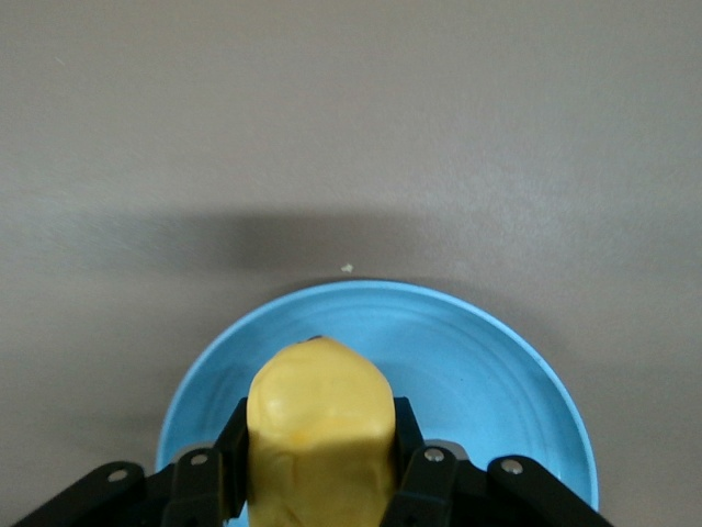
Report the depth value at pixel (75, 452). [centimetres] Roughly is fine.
23

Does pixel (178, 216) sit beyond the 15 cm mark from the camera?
yep

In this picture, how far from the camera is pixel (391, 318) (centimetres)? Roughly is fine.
20

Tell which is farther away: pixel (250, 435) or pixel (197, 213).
pixel (197, 213)

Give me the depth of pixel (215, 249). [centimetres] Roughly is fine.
21

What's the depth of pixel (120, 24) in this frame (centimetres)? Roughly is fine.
20

